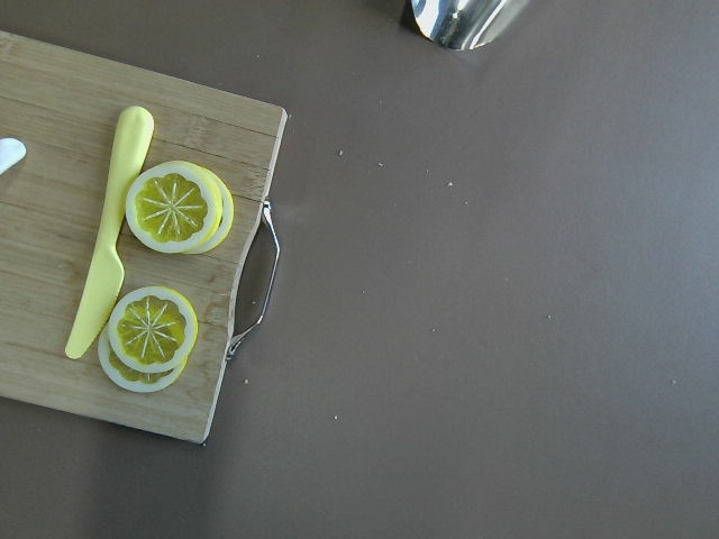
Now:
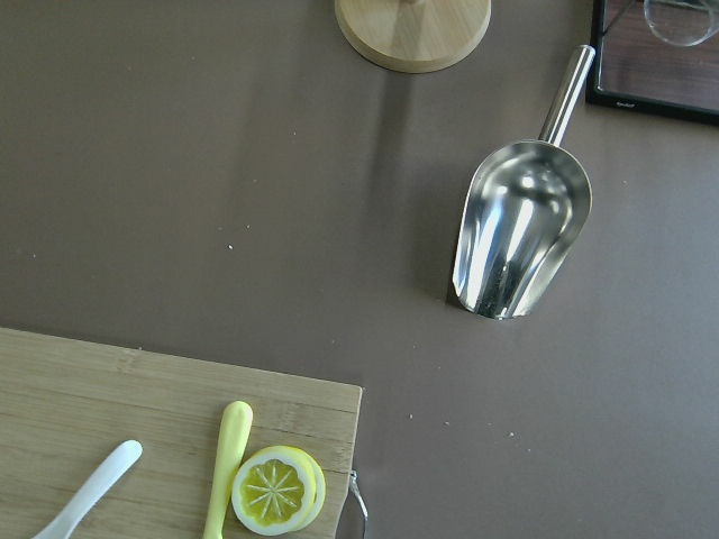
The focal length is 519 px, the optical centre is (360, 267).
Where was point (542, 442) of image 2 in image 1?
[482, 196]
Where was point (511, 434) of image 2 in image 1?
[450, 183]
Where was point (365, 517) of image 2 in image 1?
[277, 250]
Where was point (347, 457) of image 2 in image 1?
[261, 184]
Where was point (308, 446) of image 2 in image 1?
[217, 167]
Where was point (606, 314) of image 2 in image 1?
[585, 61]
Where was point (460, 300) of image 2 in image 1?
[416, 22]
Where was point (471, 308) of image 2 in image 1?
[427, 33]
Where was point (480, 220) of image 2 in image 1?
out of view
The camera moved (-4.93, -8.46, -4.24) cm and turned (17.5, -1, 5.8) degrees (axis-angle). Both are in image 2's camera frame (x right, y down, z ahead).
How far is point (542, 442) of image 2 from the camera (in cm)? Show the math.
Match in image 1: (482, 196)
Lens distortion: small
With the camera's turn undone = (482, 196) rotated by (-17.5, 1, -5.8) degrees = (492, 343)
Shift in y = 343 - 442 = -99 px
Pixels from centre = 343 - 267 = 76 px
Depth = (focal length × move down - pixels from centre × move ahead) / shift = (519 × (-8.46) - 76 × (-4.24)) / (-99) = (-4390.74 - (-322.24)) / (-99) = -4068.5 / (-99) = 41.1 cm
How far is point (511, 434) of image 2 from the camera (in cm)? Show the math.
Match in image 1: (450, 183)
Lens distortion: small
With the camera's turn undone = (450, 183) rotated by (-17.5, 1, -5.8) degrees = (458, 333)
Shift in y = 333 - 434 = -101 px
Pixels from centre = 333 - 267 = 66 px
Depth = (focal length × move down - pixels from centre × move ahead) / shift = (519 × (-8.46) - 66 × (-4.24)) / (-101) = (-4390.74 - (-279.84)) / (-101) = -4110.9 / (-101) = 40.7 cm
